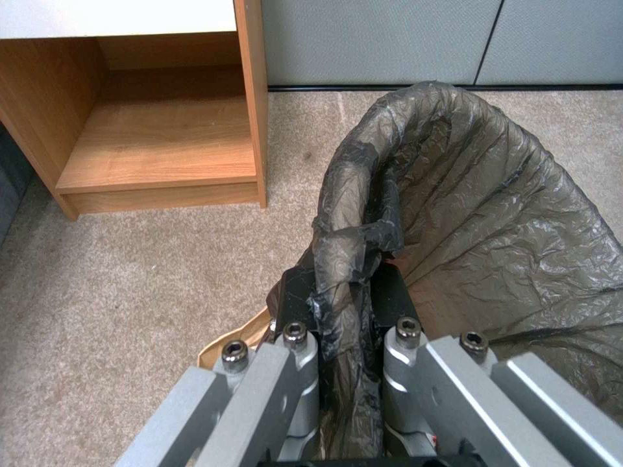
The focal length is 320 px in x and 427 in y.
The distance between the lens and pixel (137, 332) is 522 mm.
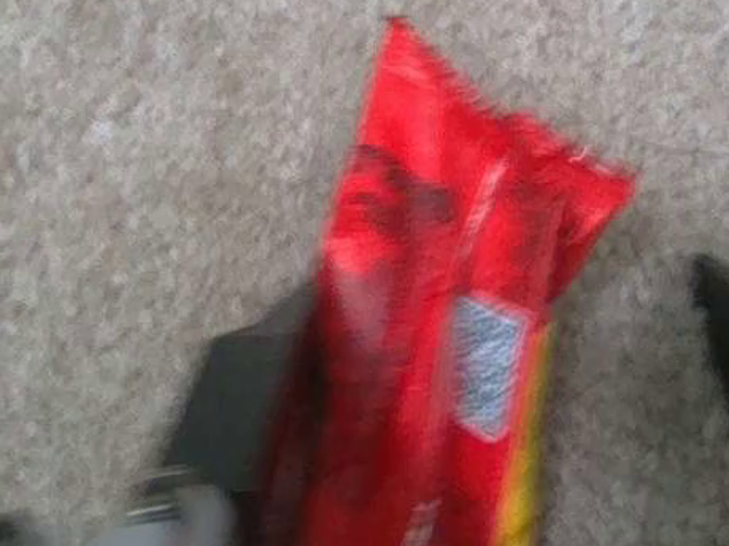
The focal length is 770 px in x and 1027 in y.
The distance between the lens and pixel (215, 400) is 92 mm.
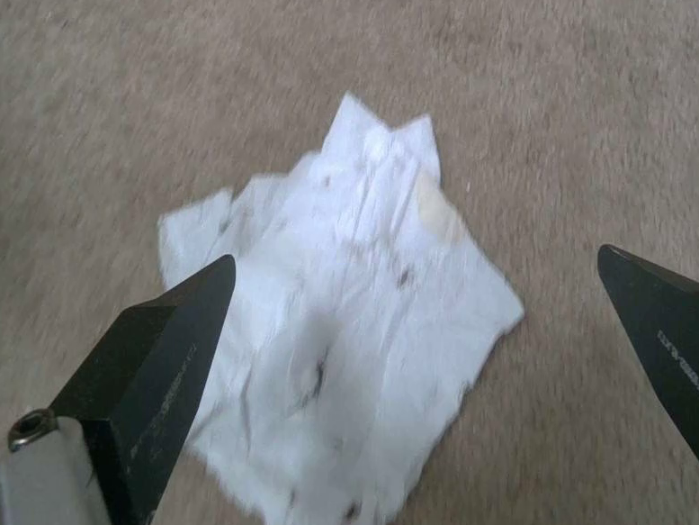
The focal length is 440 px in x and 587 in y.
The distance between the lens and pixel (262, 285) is 174 mm.
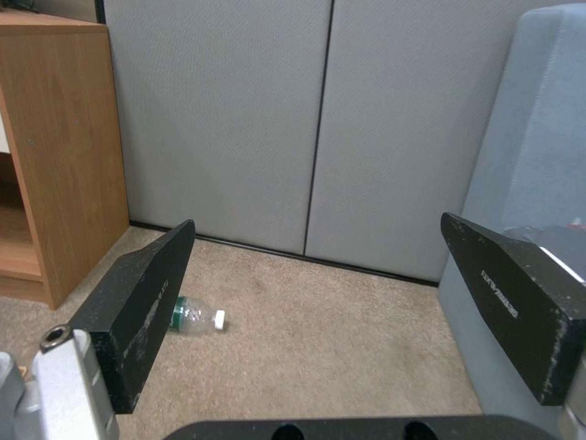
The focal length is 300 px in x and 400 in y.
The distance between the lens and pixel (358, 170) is 802 mm.
